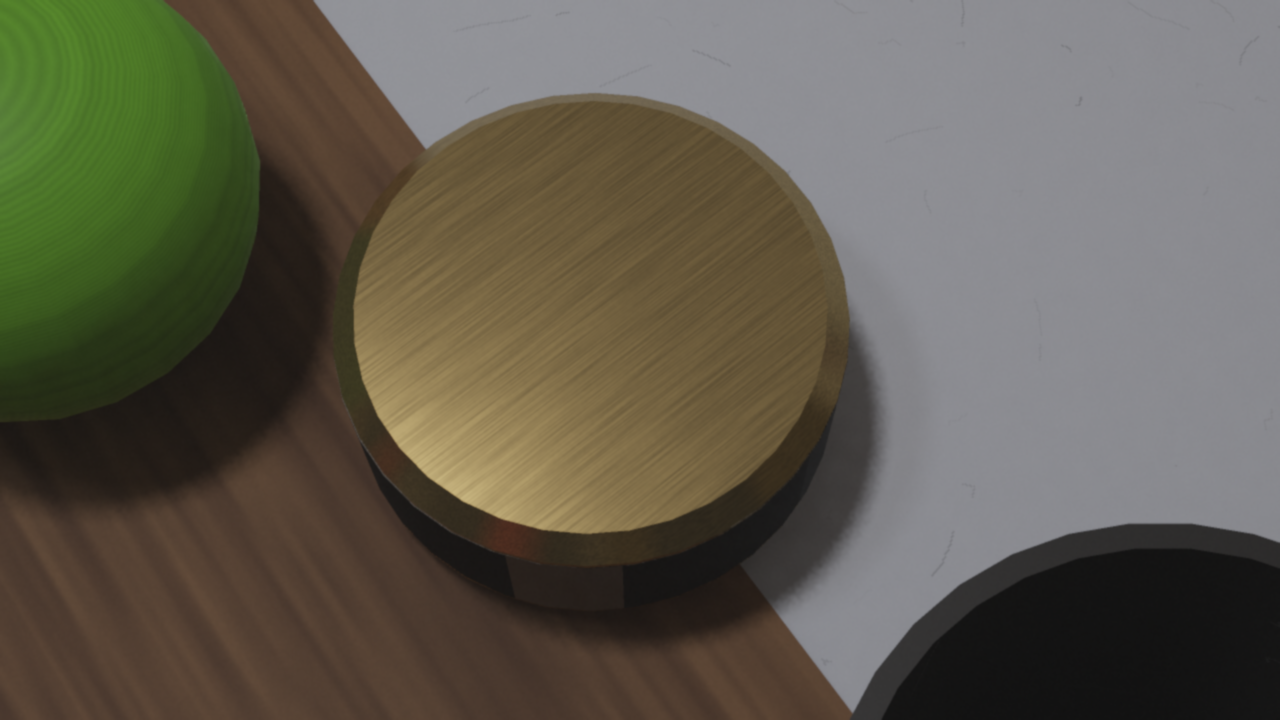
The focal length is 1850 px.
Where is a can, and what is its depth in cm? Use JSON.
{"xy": [592, 349], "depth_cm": 29.7}
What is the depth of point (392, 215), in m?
0.31
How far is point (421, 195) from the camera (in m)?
0.31
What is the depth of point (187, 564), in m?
0.32
